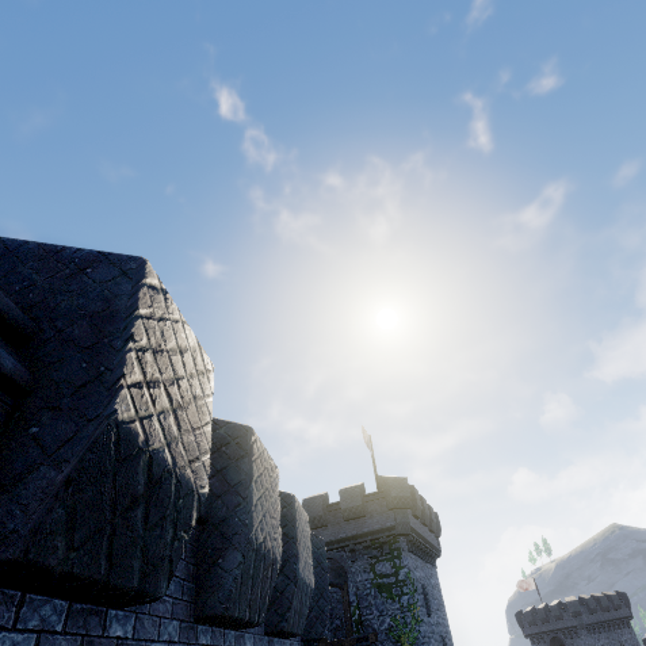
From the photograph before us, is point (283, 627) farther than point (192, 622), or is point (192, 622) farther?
point (283, 627)

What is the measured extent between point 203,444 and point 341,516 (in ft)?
82.5

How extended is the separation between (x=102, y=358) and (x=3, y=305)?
552 millimetres

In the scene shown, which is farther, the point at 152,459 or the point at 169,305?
the point at 169,305

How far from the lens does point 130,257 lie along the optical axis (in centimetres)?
292

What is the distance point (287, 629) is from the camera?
230 inches

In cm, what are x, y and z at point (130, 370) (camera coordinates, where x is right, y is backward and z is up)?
(-104, -245, -27)

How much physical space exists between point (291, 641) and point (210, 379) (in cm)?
594

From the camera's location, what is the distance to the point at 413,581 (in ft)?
74.9

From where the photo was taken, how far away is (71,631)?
239 centimetres

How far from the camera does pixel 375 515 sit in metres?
25.1

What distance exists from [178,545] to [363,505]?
2472 cm

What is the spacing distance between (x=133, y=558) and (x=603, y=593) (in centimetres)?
7673

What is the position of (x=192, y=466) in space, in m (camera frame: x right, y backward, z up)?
(-0.89, -3.05, -1.01)

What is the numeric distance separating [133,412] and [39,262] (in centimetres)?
136

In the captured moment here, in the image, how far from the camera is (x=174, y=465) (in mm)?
2774

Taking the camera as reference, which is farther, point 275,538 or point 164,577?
point 275,538

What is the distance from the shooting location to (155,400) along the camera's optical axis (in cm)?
267

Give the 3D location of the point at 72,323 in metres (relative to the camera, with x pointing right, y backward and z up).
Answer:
(-1.43, -2.62, -0.01)

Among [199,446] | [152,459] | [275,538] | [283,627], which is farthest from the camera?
[283,627]

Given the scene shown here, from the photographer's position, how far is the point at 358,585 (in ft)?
78.0

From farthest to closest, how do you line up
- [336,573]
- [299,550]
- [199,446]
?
[336,573] → [299,550] → [199,446]

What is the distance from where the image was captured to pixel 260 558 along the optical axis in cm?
448
